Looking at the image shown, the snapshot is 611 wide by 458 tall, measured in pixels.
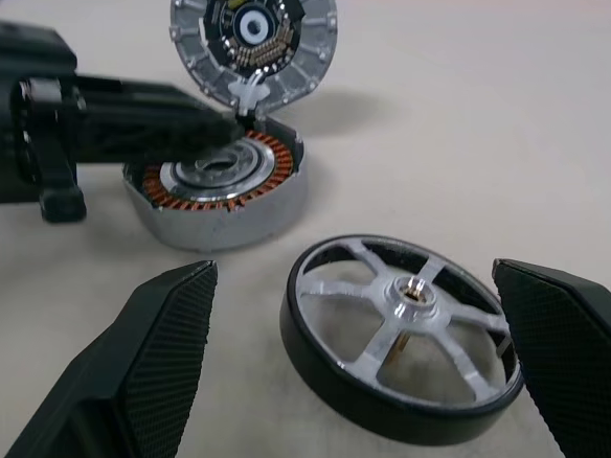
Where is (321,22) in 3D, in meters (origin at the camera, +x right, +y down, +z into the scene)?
(0.009, -0.109, 0.220)

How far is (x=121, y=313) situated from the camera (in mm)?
73

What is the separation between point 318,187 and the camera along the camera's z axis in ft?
0.786

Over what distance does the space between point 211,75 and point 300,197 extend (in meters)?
0.093

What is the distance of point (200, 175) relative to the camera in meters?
0.208

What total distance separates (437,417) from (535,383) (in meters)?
0.036

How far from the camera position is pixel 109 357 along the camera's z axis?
0.206ft

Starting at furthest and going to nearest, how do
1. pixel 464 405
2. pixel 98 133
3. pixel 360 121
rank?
pixel 360 121
pixel 98 133
pixel 464 405

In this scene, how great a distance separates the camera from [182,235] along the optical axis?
0.197 metres

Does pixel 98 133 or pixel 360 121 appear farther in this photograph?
pixel 360 121

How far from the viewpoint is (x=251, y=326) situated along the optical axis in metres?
0.169

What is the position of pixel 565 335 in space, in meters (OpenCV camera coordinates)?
(0.047, 0.019, 0.075)

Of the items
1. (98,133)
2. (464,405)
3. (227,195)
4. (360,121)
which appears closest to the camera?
(464,405)

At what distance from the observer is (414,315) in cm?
13.9

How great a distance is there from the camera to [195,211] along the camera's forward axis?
7.32 inches

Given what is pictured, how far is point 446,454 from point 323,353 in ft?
0.174

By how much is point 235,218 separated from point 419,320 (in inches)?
3.57

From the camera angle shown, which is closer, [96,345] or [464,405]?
[96,345]

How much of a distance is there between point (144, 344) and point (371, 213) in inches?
6.57

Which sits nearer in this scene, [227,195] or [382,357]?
[382,357]

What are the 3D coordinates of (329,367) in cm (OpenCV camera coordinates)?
(0.7, 4.0, 12.1)

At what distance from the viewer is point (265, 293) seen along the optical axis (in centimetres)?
18.2
